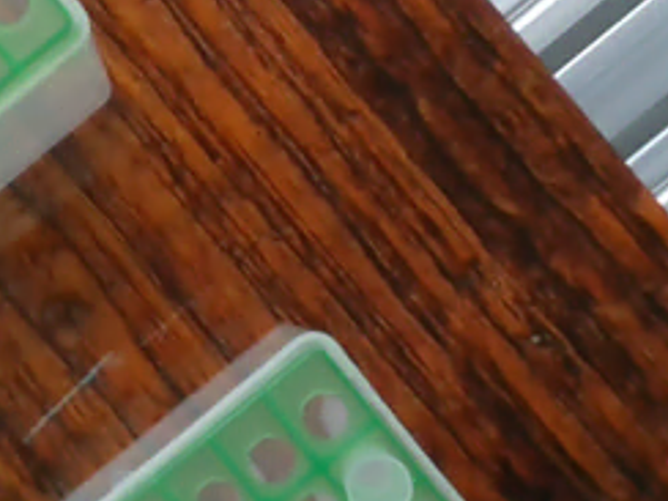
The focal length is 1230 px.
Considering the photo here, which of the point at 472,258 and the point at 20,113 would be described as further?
the point at 472,258

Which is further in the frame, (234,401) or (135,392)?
(135,392)

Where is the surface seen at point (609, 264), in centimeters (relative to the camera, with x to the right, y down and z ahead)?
(9.6, 0.5, 44.4)

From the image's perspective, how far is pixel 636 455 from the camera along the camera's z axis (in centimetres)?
44.5

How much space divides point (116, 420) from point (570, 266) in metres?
0.169

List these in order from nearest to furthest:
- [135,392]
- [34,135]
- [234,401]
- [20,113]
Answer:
[234,401], [20,113], [34,135], [135,392]

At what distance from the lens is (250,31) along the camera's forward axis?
1.420ft

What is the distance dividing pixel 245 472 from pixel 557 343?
17.6 centimetres

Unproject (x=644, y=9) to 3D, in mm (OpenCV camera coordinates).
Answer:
(110, -85, 447)

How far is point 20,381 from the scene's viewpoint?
0.425 meters

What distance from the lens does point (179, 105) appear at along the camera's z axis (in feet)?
1.413

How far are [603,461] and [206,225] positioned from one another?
0.162 m

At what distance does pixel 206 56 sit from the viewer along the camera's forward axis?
432 mm

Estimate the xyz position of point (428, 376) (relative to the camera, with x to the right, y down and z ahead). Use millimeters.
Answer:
(33, 44, 438)

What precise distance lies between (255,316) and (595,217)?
125 mm

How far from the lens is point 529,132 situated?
44.2 centimetres

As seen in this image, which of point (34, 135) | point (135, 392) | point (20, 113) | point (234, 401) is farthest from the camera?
point (135, 392)

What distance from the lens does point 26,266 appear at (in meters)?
0.426

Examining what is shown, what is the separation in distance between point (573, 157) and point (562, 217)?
0.071 ft

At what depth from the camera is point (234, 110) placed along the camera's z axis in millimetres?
432

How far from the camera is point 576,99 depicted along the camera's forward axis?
1.460ft

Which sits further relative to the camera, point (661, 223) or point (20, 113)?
point (661, 223)

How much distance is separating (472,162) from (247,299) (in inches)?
3.65
